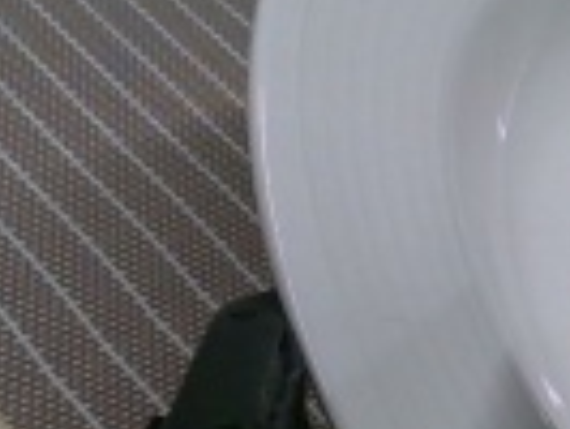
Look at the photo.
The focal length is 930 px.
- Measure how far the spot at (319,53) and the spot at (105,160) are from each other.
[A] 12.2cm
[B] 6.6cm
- A
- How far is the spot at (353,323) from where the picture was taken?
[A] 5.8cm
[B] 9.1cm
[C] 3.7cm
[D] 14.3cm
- B
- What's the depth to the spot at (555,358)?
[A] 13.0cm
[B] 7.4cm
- A
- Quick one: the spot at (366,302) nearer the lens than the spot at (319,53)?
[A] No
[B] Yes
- B
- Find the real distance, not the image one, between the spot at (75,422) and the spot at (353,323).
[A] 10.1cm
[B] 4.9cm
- A
